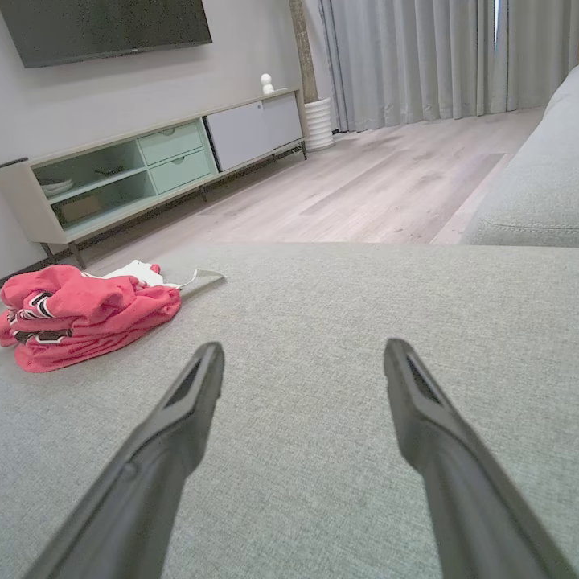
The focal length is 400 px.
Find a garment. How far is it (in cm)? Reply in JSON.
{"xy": [77, 314], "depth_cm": 32.4}
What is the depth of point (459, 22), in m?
2.95
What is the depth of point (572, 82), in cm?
149.9
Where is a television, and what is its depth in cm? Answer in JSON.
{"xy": [67, 30], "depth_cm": 188.7}
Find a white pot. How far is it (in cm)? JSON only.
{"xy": [317, 109], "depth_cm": 314.5}
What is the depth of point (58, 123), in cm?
200.1
